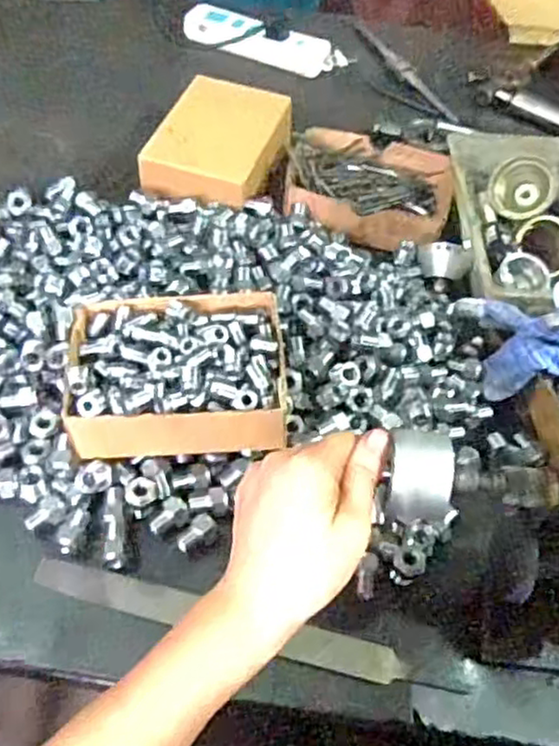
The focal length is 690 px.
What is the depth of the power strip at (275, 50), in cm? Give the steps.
Edges: (183, 17), (346, 66)
True size ≈ 23.4 cm
Size in pixels = √((346 − 183)² + (66 − 17)²) = 170 px
Depth = focal length × true size ÷ size in pixels = 690 × 23.4 ÷ 170 = 95.0 cm
